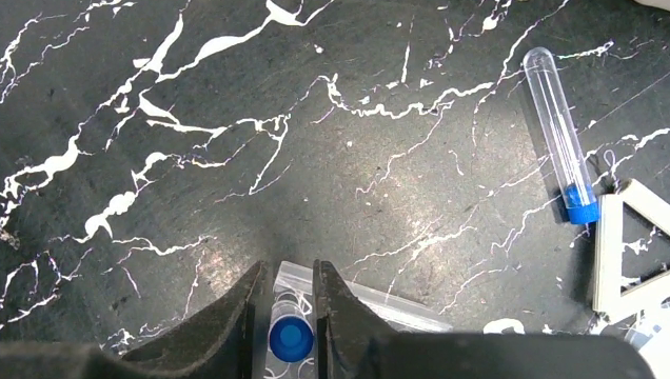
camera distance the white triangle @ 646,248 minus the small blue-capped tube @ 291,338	10.2 centimetres
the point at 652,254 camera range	22.8 centimetres
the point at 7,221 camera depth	20.6 centimetres
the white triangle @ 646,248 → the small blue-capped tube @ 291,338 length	19.4 centimetres
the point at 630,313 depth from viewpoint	21.8 centimetres
